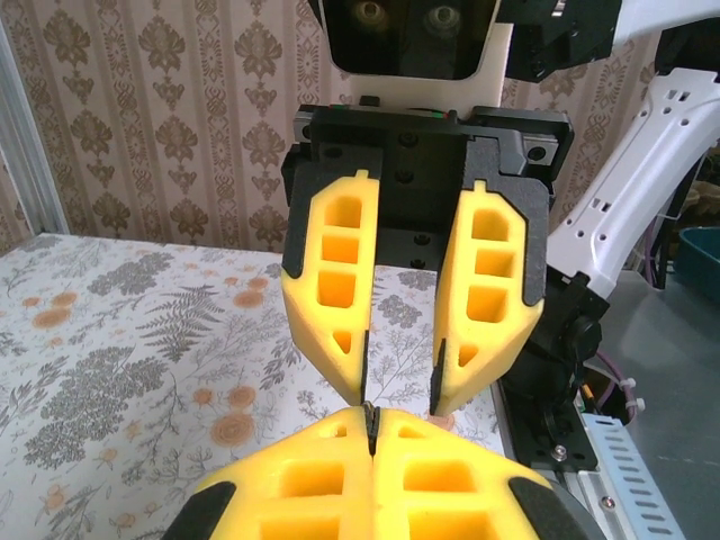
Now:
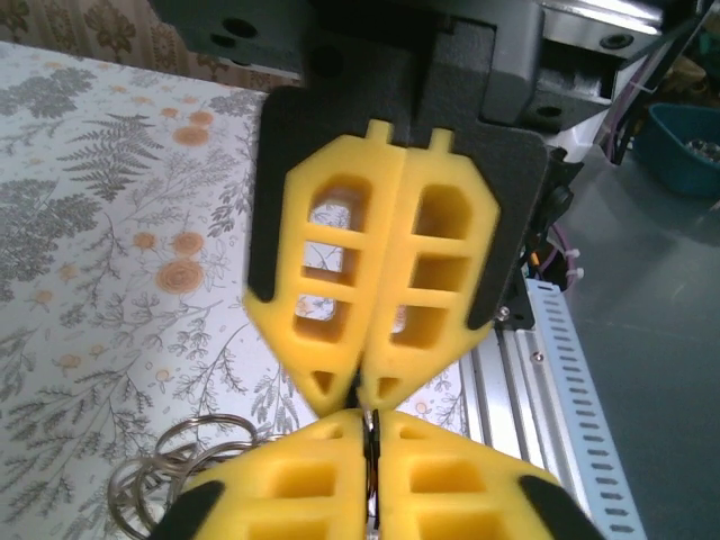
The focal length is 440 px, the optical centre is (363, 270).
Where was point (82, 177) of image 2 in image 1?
[155, 342]
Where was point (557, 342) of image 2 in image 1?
[628, 484]
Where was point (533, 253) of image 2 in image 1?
[585, 385]
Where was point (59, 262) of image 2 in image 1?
[127, 421]
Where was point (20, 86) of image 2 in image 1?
[116, 271]
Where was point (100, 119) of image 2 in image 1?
[174, 292]
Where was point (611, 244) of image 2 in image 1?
[671, 370]
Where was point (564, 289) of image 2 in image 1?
[626, 423]
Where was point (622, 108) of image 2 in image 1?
[652, 236]
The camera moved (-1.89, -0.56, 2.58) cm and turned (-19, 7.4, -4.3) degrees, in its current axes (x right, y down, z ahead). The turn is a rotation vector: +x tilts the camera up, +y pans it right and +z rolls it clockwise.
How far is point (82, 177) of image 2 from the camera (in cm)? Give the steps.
Same point in image 1: (155, 342)
Lens distortion: small
Corrected for the turn = (155, 342) rotated by (19, -7.4, 4.3) degrees = (79, 175)
Parallax in x = 79 − 82 = -3 px, too small to triangulate
Depth ≈ 44.6 cm
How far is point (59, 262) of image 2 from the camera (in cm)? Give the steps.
Same point in image 1: (127, 421)
Lens distortion: small
Corrected for the turn = (127, 421) rotated by (19, -7.4, 4.3) degrees = (57, 255)
Parallax in y = 255 − 262 = -7 px, too small to triangulate
Depth ≈ 37.7 cm
